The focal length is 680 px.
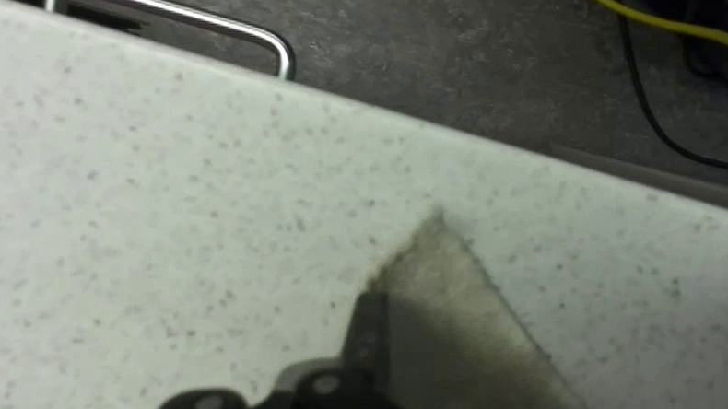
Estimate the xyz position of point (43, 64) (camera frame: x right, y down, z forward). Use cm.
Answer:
(-8.2, -3.6, 18.7)

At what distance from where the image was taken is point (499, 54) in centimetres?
104.5

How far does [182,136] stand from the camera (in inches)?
7.20

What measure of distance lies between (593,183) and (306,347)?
0.09m

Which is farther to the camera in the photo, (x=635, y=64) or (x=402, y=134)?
(x=635, y=64)

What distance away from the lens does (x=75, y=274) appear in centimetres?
19.3

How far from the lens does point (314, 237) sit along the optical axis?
180mm

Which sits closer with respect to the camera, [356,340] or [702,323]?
[356,340]

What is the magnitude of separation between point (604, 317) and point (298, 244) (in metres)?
0.08

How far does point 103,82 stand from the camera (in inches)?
7.27

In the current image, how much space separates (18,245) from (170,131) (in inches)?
2.12

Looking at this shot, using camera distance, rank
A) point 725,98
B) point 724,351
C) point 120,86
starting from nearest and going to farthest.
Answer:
1. point 724,351
2. point 120,86
3. point 725,98

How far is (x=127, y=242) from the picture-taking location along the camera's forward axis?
18.9cm

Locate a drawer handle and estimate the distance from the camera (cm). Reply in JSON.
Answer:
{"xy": [166, 11], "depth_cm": 30.4}

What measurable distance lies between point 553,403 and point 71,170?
142 mm

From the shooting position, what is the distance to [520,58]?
103.8 cm

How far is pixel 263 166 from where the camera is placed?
0.591ft

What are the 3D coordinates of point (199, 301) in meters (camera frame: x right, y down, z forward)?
(-0.044, 0.026, 0.187)
